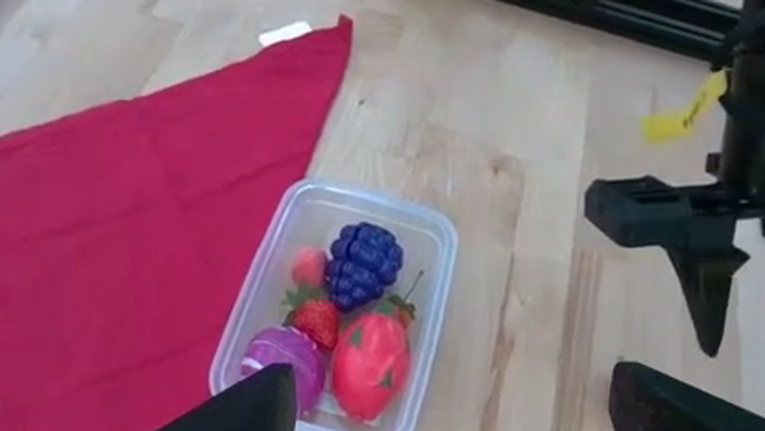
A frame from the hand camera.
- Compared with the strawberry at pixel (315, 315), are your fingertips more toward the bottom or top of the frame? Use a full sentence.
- The fingertips are closer to the bottom edge than the strawberry at pixel (315, 315).
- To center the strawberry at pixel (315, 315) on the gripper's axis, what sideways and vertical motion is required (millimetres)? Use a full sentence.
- The sideways and vertical offset from the gripper's axis to the strawberry at pixel (315, 315) is 68 mm to the left and 92 mm down.
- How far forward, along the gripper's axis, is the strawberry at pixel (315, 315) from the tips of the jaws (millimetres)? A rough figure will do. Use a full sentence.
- Measured along the approach axis, the fingertips are short of the strawberry at pixel (315, 315) by 261 mm.
